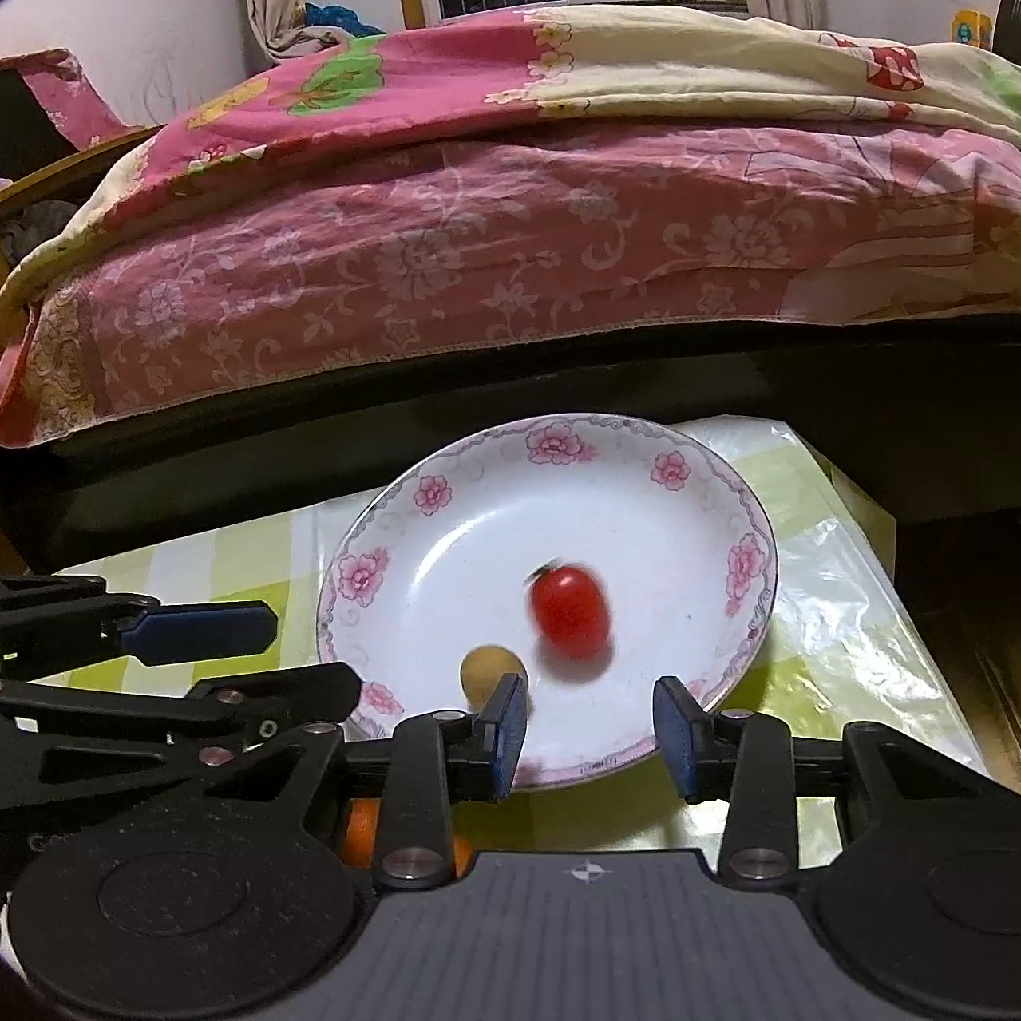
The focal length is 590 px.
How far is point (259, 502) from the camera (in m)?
0.318
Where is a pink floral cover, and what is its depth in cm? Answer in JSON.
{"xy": [588, 223], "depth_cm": 25.1}
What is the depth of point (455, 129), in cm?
24.1
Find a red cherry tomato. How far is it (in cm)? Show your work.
Location: (569, 611)
Endpoints: (561, 565), (578, 663)
Span in the image = √((578 - 561)² + (663 - 565)²) = 99 px
Actual span ≈ 3.7 cm
Distance from the camera = focal length · actual span / span in the image = 590 · 3.7 / 99 = 22.1 cm
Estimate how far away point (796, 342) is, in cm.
28.6
